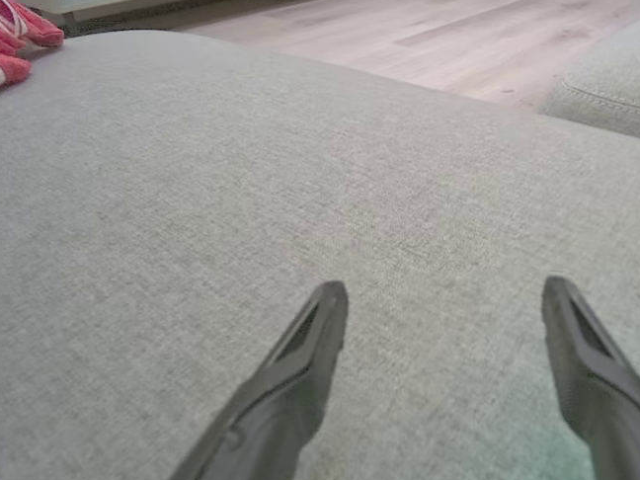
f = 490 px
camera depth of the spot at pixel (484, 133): 234 mm
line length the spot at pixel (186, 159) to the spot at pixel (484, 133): 139 mm
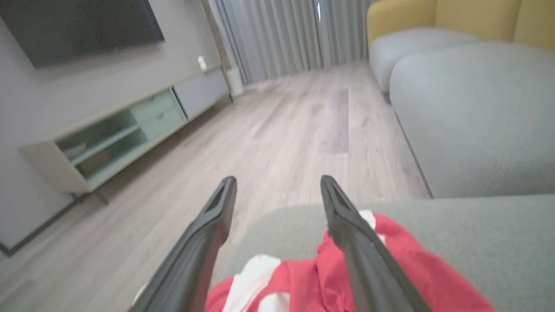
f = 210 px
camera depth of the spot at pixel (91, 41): 1499 mm
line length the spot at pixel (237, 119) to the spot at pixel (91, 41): 1257 mm
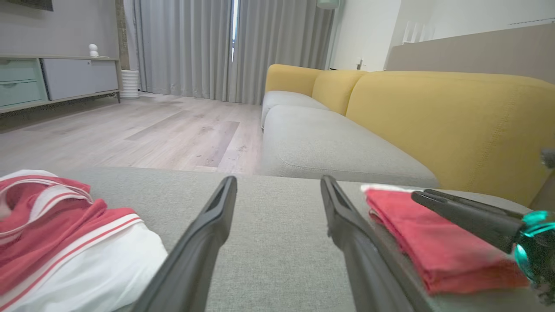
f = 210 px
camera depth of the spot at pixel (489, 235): 181 mm
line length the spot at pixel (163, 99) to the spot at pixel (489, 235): 3484 mm
